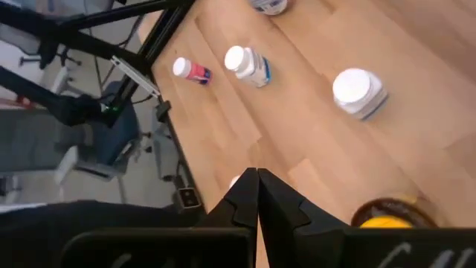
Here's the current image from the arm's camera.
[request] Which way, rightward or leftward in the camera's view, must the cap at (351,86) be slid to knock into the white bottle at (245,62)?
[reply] leftward
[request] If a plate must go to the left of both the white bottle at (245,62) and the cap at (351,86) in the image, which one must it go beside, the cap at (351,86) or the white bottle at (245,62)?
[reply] the white bottle
